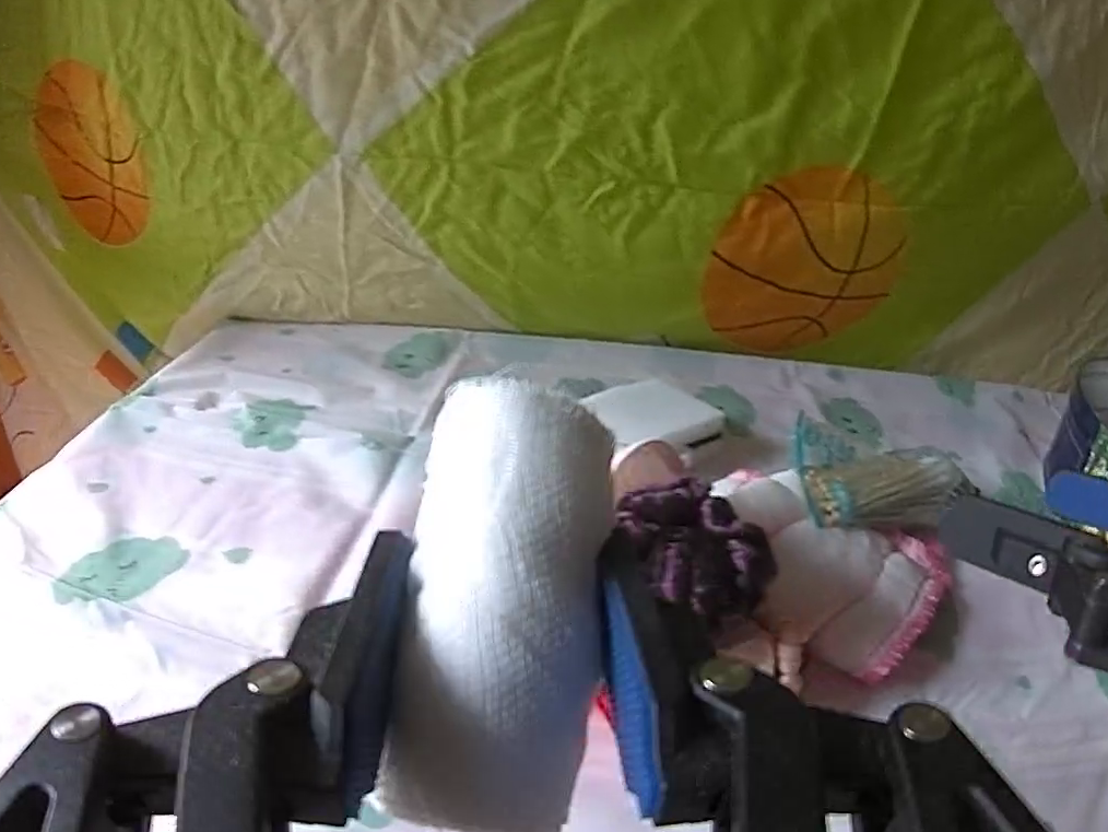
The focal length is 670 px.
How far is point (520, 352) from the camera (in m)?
0.477
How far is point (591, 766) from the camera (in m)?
0.190
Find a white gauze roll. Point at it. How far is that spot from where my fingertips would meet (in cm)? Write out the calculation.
Where the fingertips would meet: at (498, 555), depth ≈ 13.1 cm
White gauze roll: at (497, 658), depth ≈ 9.0 cm
Forward = object depth - fingertip depth = 9.0 - 13.1 = -4.1 cm
Right of the fingertips ≈ 0.0 cm
Down from the fingertips ≈ 0.5 cm
Distance = √(forward² + right² + down²) = √((-4.1)² + 0.0² + 0.5²) = 4.1 cm
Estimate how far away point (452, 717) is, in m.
0.087
